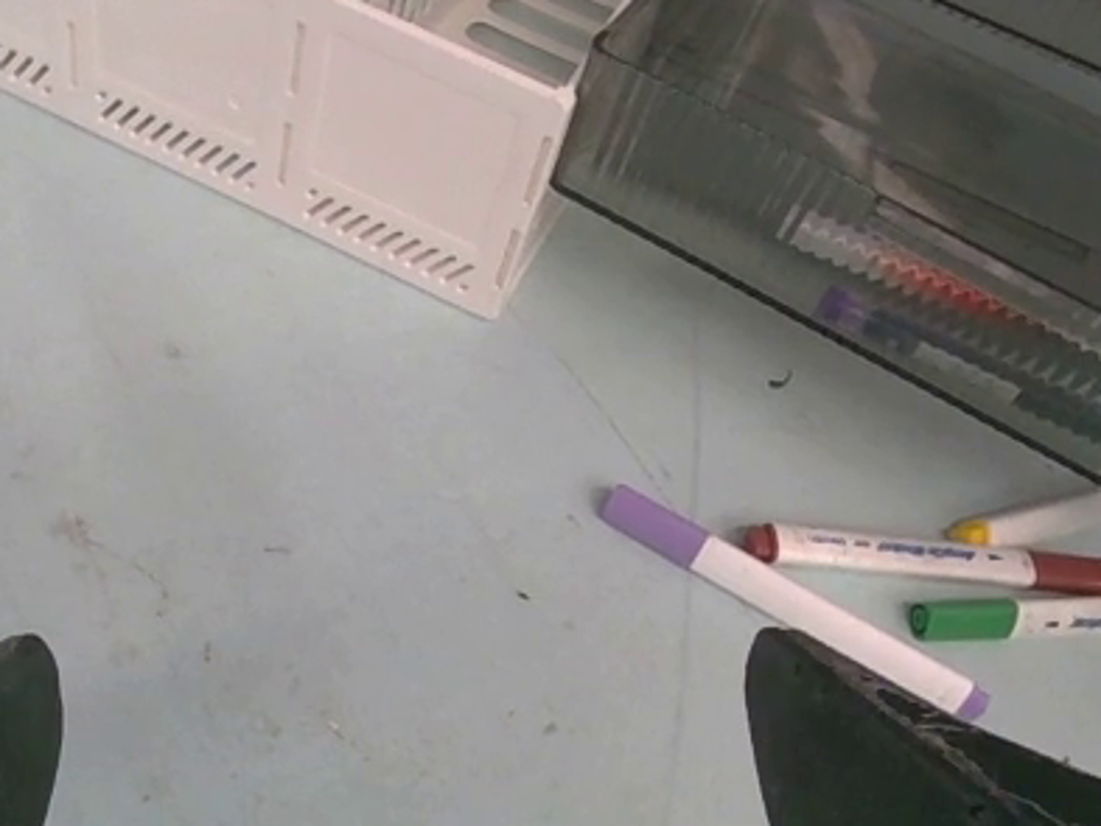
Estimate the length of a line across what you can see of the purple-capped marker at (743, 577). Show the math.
Real size ≈ 12.5 cm
Edges: (601, 496), (980, 713)
Size in pixels = √((980 - 601)² + (713 - 496)²) = 437 px
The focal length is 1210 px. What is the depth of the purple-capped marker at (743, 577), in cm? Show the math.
Depth = focal length · real size / size in pixels = 1210 · 12.5 / 437 = 34.6 cm
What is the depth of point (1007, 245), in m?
0.400
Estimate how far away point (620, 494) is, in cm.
36.1
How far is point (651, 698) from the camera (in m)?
0.334
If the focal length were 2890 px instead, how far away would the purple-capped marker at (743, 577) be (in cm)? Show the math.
Depth = focal length · real size / size in pixels = 2890 · 12.5 / 437 = 82.7 cm
